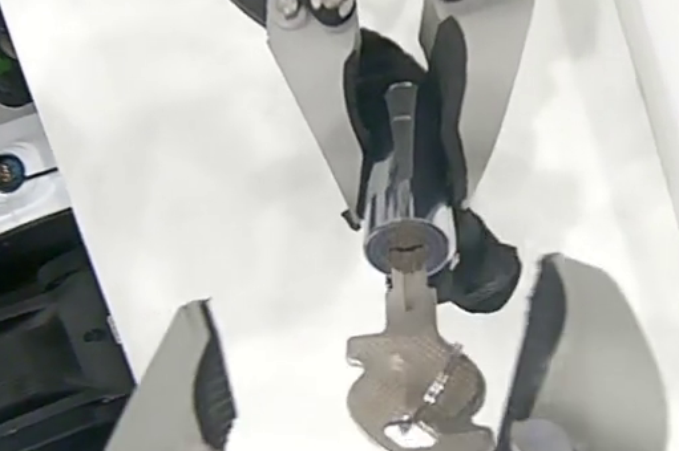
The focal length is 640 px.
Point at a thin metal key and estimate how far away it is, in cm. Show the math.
Position in the image: (416, 393)
Edges: (353, 416), (462, 354)
Span in pixels = sqrt((462 - 353)**2 + (416 - 354)**2) = 125 px
Actual span ~ 2.2 cm
Depth = focal length * actual span / span in pixels = 640 * 2.2 / 125 = 11.3 cm
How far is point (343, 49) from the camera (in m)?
0.143
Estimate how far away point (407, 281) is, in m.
0.131
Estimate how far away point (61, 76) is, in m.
0.450
